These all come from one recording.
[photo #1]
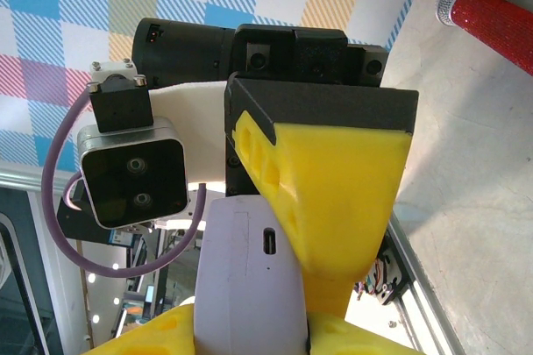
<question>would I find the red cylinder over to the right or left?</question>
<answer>Right.</answer>
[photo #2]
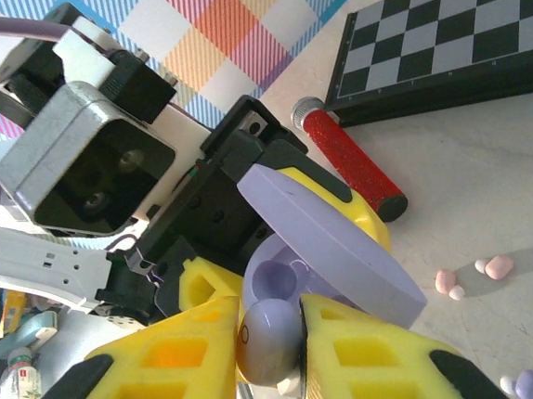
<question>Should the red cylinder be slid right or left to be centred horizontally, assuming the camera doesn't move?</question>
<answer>Left.</answer>
